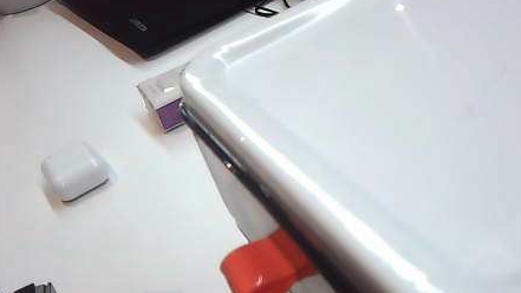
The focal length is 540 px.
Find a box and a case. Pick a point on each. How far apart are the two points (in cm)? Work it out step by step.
Box: at (164, 99), depth ≈ 43.9 cm
Case: at (75, 170), depth ≈ 40.3 cm
Offset in the image plane ≈ 8.3 cm
Depth offset = 43.9 − 40.3 = 3.6 cm
Total distance = √(offset in the image plane² + depth offset²) = √(8.3² + 3.6²) = 9.0 cm
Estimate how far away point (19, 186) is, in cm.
44.4
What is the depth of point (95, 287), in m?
0.33
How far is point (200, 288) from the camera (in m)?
0.31
